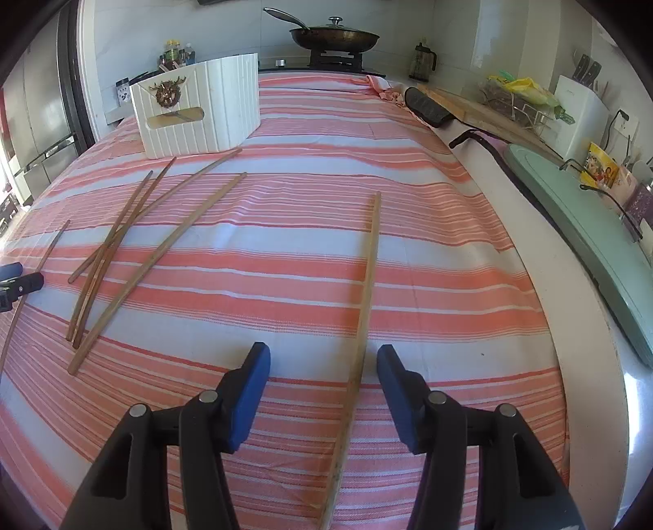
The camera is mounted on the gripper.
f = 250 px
[request] How far is the spot at pixel (192, 355) from me, looking through this camera? Answer in inches. Digits only.
[reply] 4.7
[request] How far is the spot at pixel (457, 364) from me, looking through this camera? Answer in inches. Digits only.
[reply] 4.7
[request] How far is the spot at pixel (225, 230) from me, looking through this camera? Answer in inches. Digits only.
[reply] 6.9
[request] How far is the spot at pixel (200, 129) from me, looking through this camera? Answer in inches. Digits only.
[reply] 9.4
